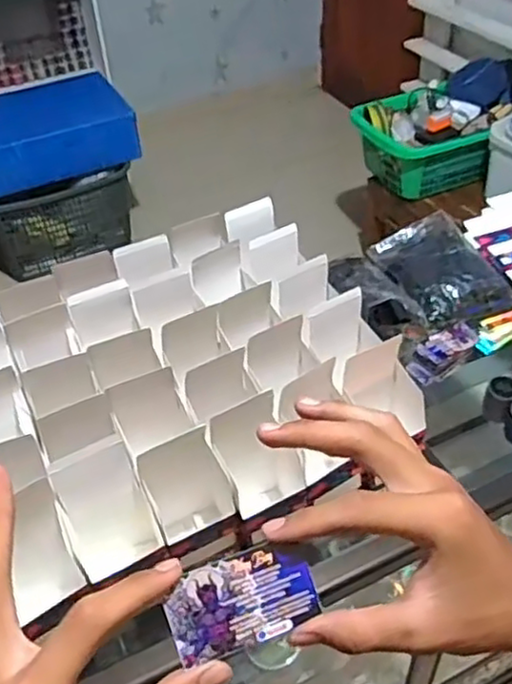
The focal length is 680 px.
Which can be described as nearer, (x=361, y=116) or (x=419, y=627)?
(x=419, y=627)

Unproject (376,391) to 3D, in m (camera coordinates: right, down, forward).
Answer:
(0.125, 0.051, 0.695)

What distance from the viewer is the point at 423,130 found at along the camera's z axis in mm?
2062

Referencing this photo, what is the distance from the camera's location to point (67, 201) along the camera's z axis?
2.373m

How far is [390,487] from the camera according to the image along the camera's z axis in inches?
13.08

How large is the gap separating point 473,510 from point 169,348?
46.0 cm

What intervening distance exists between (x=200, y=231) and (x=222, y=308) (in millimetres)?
157

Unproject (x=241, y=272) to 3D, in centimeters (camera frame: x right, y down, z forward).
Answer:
(-1.7, -8.5, 83.8)

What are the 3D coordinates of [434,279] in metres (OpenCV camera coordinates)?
(0.241, -0.085, 0.912)

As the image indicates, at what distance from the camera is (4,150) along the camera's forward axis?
2.151 metres

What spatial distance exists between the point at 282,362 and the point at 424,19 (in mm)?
2206

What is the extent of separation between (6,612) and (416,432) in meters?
0.479

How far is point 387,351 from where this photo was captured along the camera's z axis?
69.5 cm

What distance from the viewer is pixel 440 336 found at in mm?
863

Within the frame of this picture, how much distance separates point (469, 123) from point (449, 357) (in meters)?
1.415

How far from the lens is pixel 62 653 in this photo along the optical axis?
0.281 meters

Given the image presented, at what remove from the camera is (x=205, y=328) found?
75.3cm

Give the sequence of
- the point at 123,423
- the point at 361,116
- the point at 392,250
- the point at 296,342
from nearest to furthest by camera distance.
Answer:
the point at 123,423
the point at 296,342
the point at 392,250
the point at 361,116

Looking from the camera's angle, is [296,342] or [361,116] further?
[361,116]

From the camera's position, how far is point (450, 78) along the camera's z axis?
7.161 feet

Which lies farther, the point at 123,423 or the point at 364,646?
the point at 123,423

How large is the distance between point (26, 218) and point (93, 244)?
243 mm

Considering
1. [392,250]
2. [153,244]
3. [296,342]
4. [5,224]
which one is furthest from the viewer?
[5,224]
